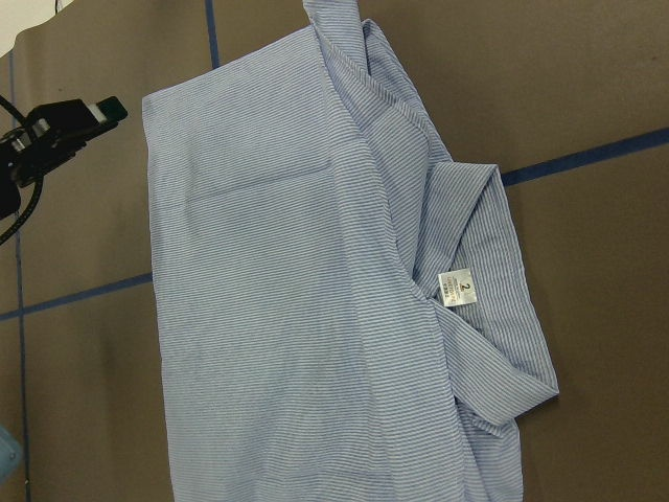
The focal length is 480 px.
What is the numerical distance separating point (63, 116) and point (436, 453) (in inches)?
14.83

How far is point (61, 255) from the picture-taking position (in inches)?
24.48

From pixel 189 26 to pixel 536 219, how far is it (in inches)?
16.72

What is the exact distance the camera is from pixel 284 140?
455mm

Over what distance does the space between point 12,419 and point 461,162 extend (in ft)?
2.207

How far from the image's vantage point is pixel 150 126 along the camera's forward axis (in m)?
0.551

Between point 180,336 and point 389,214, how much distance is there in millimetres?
265

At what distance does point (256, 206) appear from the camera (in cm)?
46.4

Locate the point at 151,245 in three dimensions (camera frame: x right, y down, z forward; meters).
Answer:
(-0.204, -0.005, 0.534)

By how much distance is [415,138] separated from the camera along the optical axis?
0.381 meters

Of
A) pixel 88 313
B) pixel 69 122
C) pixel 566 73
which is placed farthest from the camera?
pixel 88 313

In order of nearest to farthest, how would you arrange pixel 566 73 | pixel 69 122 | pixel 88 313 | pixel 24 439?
1. pixel 566 73
2. pixel 69 122
3. pixel 88 313
4. pixel 24 439

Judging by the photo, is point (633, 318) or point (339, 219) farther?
point (339, 219)

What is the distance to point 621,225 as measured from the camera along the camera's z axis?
31.3 centimetres

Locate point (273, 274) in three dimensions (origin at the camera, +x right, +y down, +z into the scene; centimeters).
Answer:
(-5.8, 2.3, 45.1)

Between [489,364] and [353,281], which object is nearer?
[489,364]

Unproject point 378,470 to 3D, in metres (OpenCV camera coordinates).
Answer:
(0.033, 0.170, 0.373)

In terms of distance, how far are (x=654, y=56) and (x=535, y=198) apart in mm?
114

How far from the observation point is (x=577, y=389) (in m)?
0.319

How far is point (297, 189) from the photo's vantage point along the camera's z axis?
0.442 m

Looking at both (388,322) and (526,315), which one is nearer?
(526,315)

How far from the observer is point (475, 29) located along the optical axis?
1.210 feet

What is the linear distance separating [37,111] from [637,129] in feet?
1.382
